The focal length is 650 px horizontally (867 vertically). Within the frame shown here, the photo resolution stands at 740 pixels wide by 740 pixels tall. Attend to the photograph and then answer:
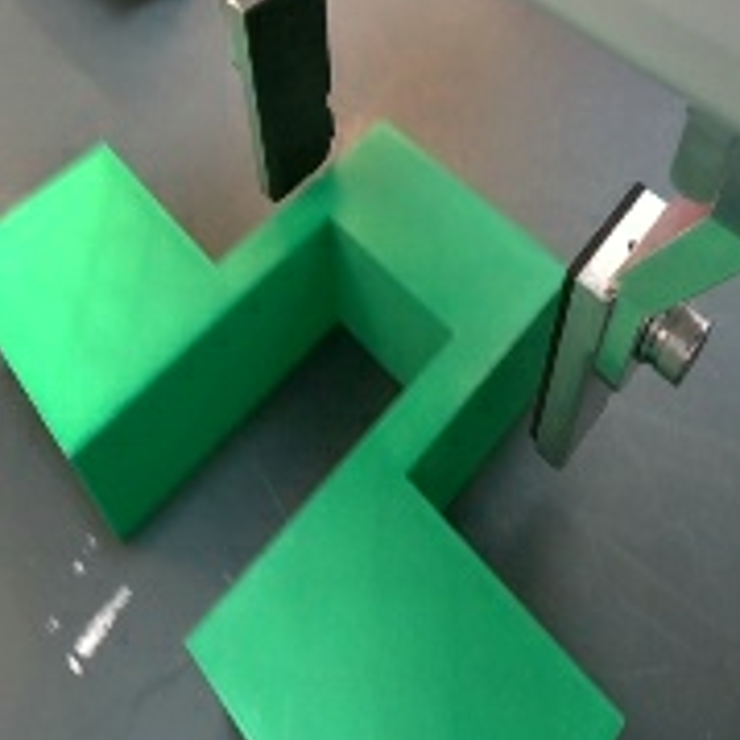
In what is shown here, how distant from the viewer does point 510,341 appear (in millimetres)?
138

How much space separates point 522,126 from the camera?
0.22 meters

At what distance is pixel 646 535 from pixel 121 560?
0.12 metres

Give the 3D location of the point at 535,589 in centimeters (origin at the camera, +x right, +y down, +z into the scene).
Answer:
(3.7, 3.7, 14.3)

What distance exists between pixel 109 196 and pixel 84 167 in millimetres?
13

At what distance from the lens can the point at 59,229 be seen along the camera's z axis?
0.526ft

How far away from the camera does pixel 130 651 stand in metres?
0.14

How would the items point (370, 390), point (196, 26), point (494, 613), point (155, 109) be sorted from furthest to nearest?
point (196, 26), point (155, 109), point (370, 390), point (494, 613)

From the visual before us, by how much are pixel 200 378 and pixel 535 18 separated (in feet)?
0.57

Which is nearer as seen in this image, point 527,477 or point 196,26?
point 527,477

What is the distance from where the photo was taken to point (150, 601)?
0.480 ft

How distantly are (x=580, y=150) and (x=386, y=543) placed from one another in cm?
13.8

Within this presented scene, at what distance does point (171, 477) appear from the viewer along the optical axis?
15.7 cm

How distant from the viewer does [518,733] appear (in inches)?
3.98

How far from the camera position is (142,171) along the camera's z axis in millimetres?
216

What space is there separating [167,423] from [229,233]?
67mm

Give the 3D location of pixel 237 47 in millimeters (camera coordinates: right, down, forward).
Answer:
(-29, -53, 145)

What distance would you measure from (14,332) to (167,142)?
0.09m

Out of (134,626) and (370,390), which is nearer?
(134,626)

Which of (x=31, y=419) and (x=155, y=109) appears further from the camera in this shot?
(x=155, y=109)

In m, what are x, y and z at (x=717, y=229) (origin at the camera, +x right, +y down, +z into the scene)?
(0.047, -0.014, 0.087)

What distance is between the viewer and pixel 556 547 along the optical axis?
0.483 ft

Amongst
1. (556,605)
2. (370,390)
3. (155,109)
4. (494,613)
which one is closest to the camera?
(494,613)
